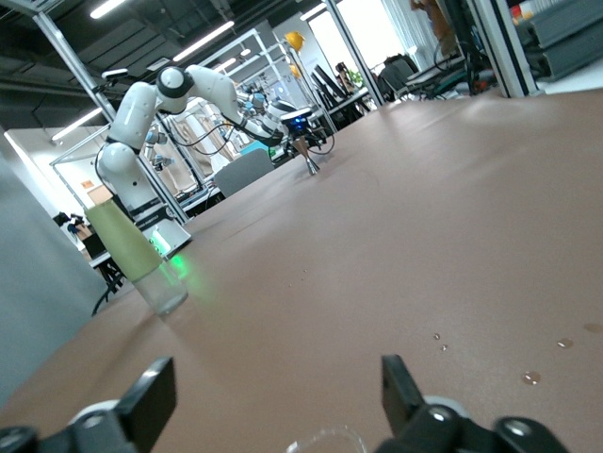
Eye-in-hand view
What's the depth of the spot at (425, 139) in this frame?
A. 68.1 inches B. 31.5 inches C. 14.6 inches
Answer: B
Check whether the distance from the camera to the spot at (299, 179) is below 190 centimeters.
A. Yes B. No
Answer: A
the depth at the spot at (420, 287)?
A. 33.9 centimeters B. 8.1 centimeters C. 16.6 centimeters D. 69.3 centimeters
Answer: A
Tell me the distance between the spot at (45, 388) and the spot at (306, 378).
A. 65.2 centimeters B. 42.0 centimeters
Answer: A
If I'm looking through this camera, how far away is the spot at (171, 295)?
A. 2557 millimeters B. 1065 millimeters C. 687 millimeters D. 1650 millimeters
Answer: C
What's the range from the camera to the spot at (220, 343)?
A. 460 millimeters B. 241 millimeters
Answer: A
